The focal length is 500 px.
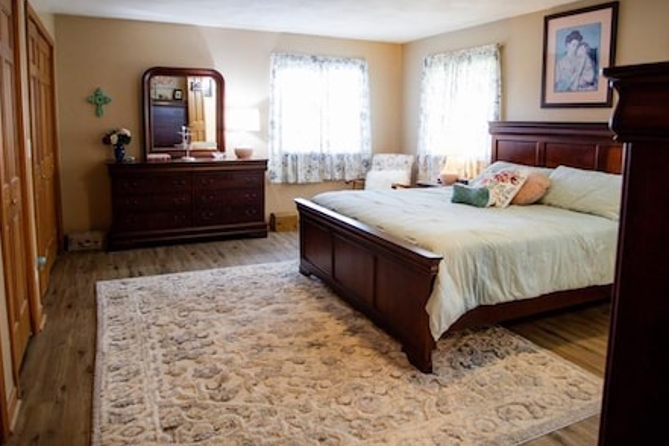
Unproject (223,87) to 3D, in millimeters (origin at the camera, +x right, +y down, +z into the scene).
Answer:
(-1313, -1619, 5849)

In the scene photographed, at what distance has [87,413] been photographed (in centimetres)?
245

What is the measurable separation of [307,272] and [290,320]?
924mm

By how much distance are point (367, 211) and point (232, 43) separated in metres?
3.31

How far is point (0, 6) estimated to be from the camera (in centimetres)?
254

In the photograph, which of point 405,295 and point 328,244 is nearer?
point 405,295

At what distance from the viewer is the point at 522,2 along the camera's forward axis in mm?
4324

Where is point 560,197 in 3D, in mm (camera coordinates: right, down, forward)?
(1810, -205, 3957)

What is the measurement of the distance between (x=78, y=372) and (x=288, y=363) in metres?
1.14

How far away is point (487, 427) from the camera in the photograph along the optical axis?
7.63ft

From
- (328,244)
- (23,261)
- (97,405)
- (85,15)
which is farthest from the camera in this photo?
(85,15)

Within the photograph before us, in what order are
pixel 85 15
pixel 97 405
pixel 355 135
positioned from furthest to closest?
pixel 355 135 > pixel 85 15 > pixel 97 405

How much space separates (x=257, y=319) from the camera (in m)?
3.50

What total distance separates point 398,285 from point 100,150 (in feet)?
13.2

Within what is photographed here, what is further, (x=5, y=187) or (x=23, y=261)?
(x=23, y=261)

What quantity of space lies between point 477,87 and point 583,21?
53.5 inches

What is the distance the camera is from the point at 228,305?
3.73 metres

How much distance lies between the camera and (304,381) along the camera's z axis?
8.86 ft

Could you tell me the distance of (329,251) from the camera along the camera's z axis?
386 centimetres

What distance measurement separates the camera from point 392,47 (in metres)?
6.69

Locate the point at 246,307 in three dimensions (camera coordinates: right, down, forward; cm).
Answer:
(-64, 61, 371)

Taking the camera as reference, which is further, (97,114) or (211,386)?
(97,114)

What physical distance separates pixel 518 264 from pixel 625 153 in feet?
7.15
